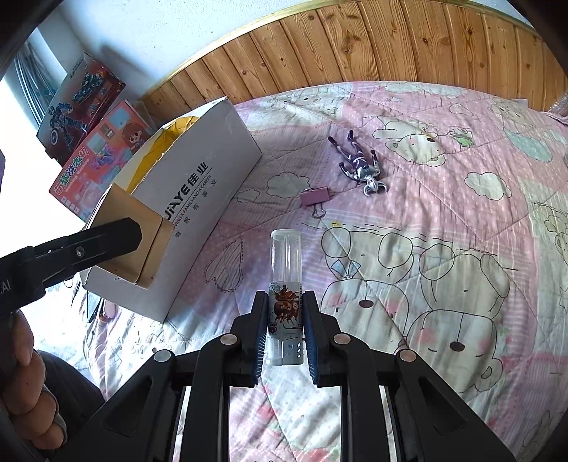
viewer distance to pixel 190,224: 26 cm.
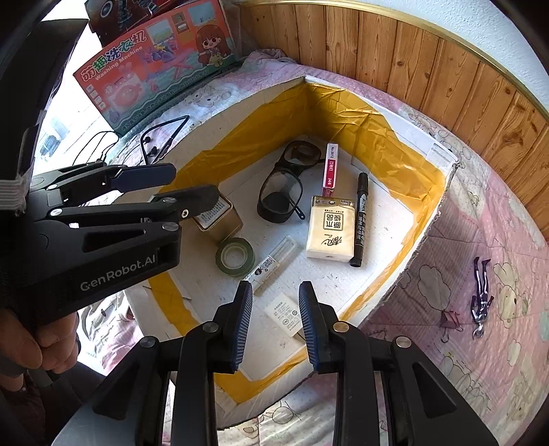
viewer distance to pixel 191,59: 45 cm.
